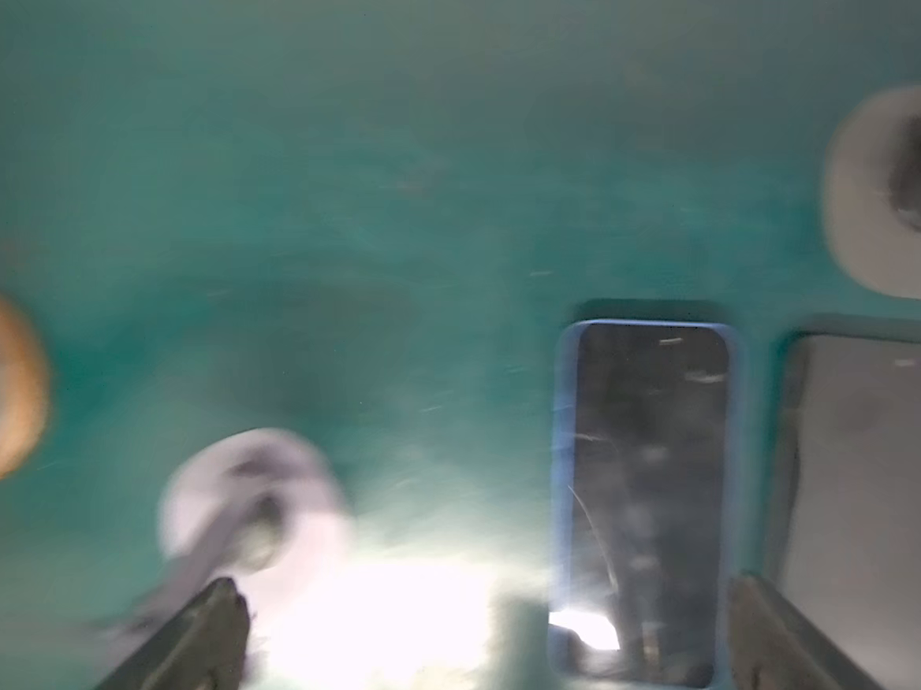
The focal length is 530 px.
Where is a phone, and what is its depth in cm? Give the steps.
Location: (646, 373)
Opposite edges: (633, 681), (647, 321)
Apparent size = √((647 - 633)² + (681 - 321)²) = 360 px
Actual size ≈ 14.9 cm
Distance = focal length × actual size / apparent size = 530 × 14.9 / 360 = 21.9 cm
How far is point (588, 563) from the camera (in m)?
0.237
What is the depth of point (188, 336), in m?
0.254
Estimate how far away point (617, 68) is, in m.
0.232
